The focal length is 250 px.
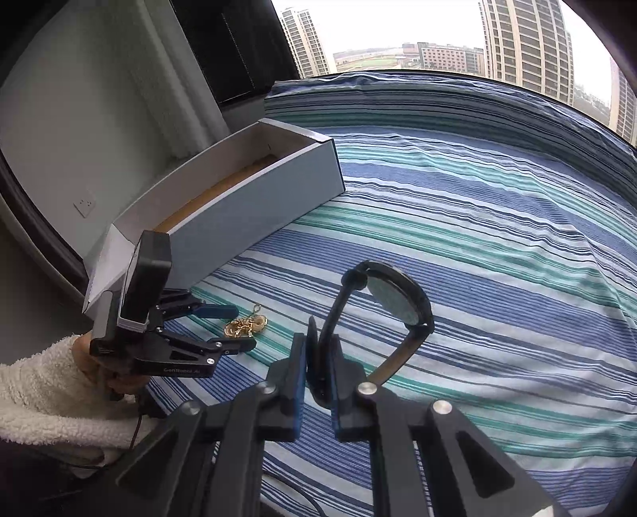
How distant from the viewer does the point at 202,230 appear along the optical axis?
0.312 meters

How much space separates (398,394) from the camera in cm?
19.9

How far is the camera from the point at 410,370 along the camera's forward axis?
21.1 centimetres

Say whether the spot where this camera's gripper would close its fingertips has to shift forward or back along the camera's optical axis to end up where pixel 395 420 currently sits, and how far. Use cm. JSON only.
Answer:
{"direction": "back", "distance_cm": 7.0}

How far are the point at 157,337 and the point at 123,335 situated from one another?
0.125ft

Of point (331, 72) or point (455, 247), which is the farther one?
point (331, 72)

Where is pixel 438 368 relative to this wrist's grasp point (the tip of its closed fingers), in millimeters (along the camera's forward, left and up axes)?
(73, -117, -54)

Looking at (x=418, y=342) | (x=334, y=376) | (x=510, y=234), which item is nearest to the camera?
(x=334, y=376)

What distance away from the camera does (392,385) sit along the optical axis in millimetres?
206

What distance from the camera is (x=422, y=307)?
0.376ft

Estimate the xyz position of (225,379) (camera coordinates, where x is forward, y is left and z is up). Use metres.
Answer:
(0.255, 0.106, -0.122)

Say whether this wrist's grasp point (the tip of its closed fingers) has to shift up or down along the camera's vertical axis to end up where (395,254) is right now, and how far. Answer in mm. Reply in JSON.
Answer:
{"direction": "up", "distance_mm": 62}

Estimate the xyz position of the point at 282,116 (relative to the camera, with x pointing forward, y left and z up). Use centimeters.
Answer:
(67.1, 11.0, 51.5)

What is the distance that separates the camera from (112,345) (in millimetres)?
147

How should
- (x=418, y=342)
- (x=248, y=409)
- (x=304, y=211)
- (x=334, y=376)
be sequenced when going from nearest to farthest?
(x=248, y=409), (x=334, y=376), (x=418, y=342), (x=304, y=211)

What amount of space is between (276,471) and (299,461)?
0.091 ft

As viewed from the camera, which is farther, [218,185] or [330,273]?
[218,185]

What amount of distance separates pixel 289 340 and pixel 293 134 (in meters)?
0.346

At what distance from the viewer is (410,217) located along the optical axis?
326 mm

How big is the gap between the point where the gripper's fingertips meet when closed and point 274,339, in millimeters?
154

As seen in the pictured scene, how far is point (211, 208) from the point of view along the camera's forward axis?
0.981 ft

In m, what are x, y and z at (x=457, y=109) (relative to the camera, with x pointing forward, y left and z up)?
(0.414, -0.339, 0.395)

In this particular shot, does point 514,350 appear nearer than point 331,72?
Yes

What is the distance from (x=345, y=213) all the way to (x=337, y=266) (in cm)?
10.1

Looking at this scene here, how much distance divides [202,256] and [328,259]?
187 millimetres

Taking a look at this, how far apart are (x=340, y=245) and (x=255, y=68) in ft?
2.912

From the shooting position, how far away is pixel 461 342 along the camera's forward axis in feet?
0.687
